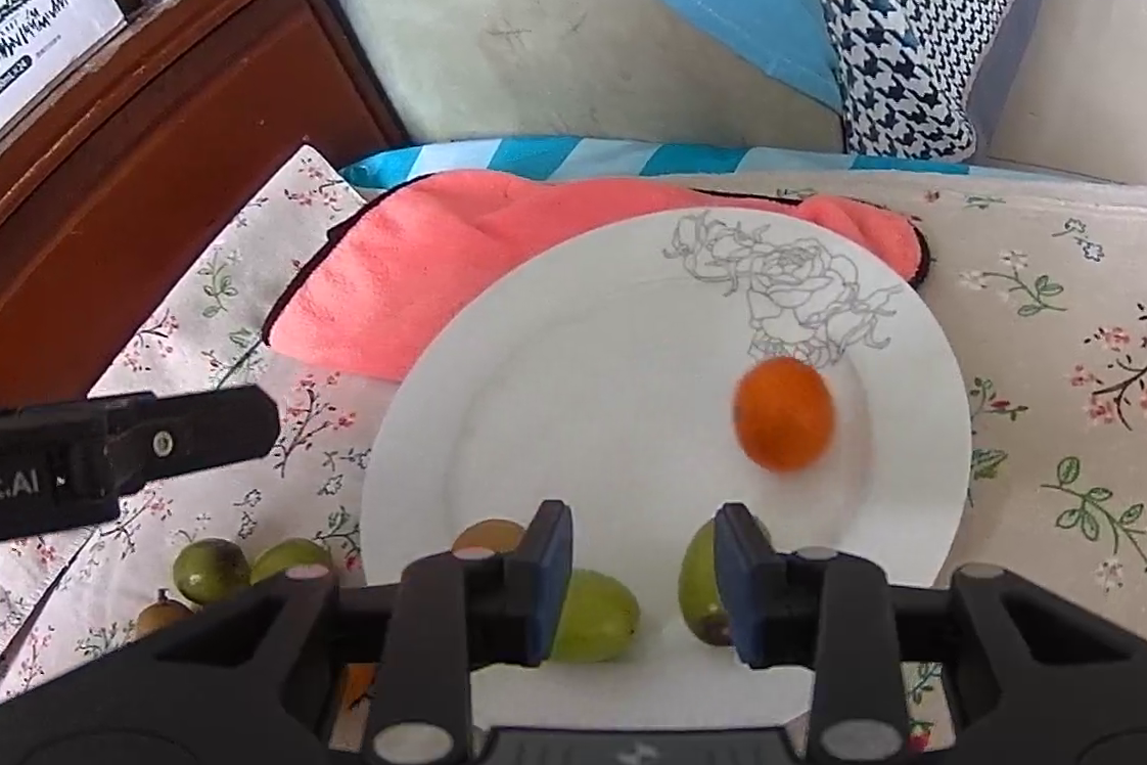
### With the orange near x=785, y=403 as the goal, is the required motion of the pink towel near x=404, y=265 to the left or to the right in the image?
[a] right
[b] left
a

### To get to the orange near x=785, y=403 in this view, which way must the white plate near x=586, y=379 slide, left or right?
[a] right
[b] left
a

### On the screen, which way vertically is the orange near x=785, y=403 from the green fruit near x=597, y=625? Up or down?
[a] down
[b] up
b

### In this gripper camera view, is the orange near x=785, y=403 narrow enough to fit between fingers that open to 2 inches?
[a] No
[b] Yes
b

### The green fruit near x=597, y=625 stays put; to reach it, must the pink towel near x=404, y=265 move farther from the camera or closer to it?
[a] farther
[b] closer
b

